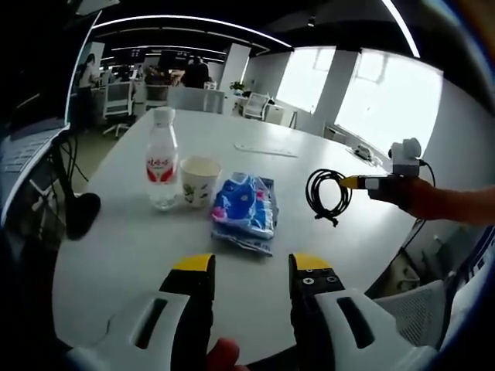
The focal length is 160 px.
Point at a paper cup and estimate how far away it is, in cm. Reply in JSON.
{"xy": [193, 177], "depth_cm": 24.6}
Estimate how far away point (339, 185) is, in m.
0.33
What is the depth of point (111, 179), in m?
0.27
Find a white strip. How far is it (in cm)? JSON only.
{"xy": [288, 45], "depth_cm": 355.7}
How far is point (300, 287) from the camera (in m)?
0.07
